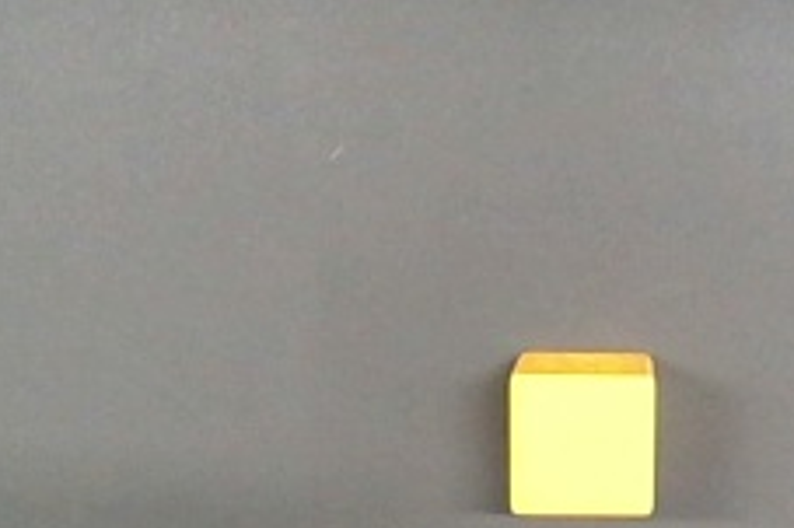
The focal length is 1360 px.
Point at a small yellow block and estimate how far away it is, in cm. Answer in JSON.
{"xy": [582, 407], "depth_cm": 46.8}
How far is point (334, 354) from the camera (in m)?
0.515
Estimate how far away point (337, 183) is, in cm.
50.2
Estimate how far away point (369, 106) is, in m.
0.495
